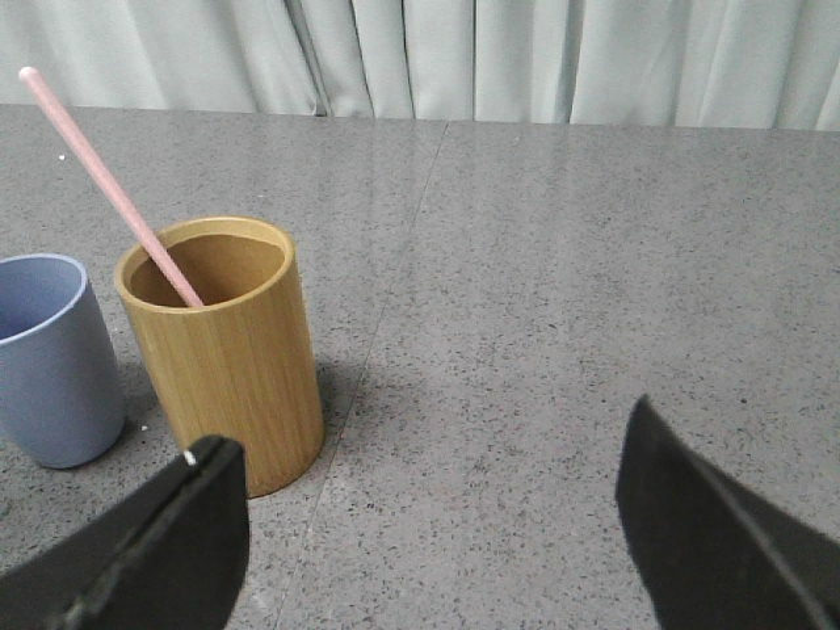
An arrow drawn on the photo from the tan bamboo cup at column 229, row 361 to the blue cup at column 62, row 407 points which way horizontally, left or right? Answer: Left.
Sweeping the tan bamboo cup at column 229, row 361 away from the blue cup at column 62, row 407 means moving it which way in the image, right or left? Answer: Right.
